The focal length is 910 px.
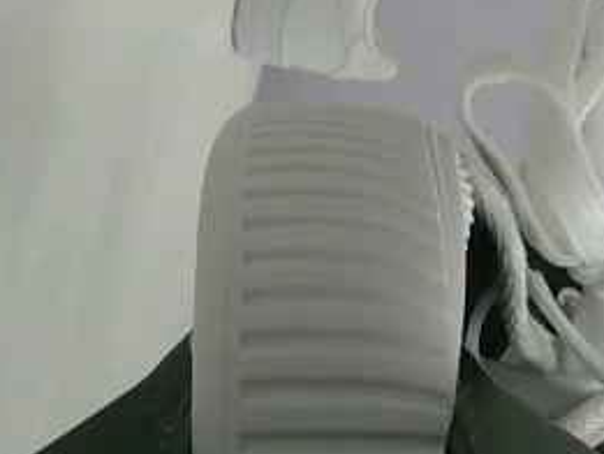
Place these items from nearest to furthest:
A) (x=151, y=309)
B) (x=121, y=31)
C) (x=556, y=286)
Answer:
(x=556, y=286), (x=121, y=31), (x=151, y=309)

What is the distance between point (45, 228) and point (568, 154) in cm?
27.4

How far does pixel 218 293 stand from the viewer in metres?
0.097

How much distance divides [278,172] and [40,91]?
26.8 centimetres

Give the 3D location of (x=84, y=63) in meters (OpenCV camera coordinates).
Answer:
(-0.092, -0.069, 0.385)

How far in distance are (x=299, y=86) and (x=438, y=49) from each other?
0.439ft

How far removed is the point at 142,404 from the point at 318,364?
1.08 inches

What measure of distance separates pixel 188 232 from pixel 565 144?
20.24 inches

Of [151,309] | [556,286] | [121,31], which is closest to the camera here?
[556,286]

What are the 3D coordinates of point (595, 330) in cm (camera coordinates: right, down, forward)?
(5.5, 1.9, 16.8)

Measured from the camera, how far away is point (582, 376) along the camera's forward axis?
16.3 cm

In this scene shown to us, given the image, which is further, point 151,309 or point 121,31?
point 151,309

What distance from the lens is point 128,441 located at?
0.320ft

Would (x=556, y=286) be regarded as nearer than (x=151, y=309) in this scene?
Yes

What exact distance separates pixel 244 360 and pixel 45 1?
0.272 metres

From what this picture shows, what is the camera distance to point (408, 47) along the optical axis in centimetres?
84.1

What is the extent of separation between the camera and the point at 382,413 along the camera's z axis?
3.66 inches

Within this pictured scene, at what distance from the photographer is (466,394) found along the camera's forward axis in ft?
0.374

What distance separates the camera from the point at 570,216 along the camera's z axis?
163mm

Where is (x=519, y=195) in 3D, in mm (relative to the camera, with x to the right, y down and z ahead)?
(39, -6, 161)

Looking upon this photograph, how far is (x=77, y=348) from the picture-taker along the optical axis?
0.473 meters

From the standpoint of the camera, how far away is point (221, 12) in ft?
1.944
